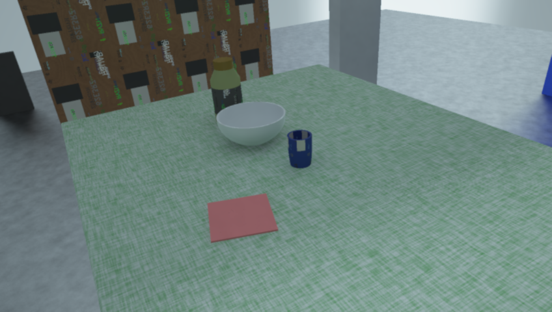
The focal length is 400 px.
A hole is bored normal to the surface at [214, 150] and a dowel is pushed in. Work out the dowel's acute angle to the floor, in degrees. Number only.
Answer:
90
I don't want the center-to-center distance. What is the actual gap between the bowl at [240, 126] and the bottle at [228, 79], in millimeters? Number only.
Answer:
22
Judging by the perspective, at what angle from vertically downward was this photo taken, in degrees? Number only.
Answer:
62
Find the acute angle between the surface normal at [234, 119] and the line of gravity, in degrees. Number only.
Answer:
58
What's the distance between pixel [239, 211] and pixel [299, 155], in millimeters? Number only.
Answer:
111
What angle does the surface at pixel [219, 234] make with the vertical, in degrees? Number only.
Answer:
90
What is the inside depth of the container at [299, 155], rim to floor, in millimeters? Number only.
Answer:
37
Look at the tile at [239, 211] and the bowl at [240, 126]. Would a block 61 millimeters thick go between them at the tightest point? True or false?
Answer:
True
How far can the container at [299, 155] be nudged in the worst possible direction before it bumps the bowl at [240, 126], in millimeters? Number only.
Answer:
37
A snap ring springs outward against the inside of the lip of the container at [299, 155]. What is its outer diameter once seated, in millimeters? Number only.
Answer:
26
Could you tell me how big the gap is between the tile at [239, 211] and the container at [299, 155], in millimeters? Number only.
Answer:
66
